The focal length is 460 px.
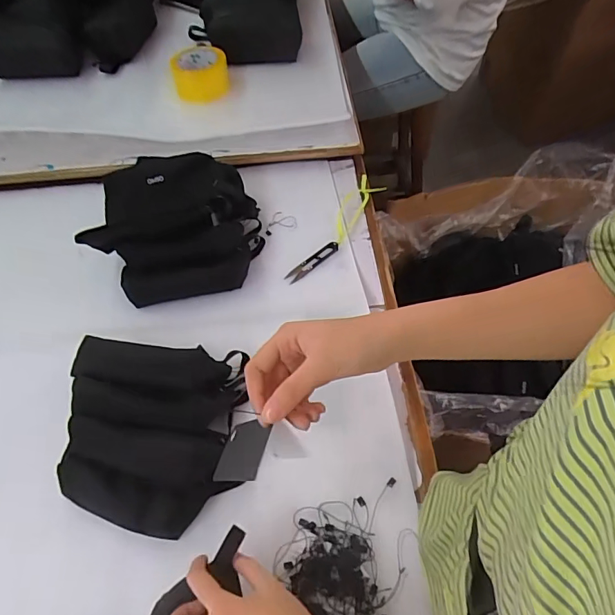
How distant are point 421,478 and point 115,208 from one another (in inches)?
21.99

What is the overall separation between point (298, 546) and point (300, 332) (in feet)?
0.925

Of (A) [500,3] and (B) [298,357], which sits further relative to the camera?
(A) [500,3]

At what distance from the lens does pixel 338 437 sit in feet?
1.877

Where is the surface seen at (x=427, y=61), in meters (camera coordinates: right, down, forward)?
(0.302, -0.618, 1.168)

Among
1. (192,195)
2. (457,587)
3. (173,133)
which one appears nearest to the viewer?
(457,587)

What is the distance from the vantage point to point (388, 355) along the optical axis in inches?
14.45

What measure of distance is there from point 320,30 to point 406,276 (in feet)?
2.060

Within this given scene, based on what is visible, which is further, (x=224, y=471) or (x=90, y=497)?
(x=90, y=497)

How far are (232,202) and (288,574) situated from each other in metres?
0.507

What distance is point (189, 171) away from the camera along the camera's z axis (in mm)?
714

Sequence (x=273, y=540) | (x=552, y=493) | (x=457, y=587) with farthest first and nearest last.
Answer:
(x=273, y=540)
(x=457, y=587)
(x=552, y=493)

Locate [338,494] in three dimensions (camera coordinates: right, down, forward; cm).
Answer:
(3.6, 21.7, 53.9)

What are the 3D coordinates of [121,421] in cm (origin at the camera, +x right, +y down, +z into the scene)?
(-21.4, 13.2, 53.5)

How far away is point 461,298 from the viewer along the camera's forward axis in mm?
380

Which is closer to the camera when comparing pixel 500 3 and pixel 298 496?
pixel 298 496

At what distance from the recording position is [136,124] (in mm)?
817

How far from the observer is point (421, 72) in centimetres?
117.7

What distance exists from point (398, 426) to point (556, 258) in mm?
873

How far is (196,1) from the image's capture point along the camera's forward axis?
3.825 feet

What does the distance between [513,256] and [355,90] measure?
0.588 meters

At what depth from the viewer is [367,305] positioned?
2.267 feet

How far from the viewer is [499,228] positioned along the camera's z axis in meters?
1.171
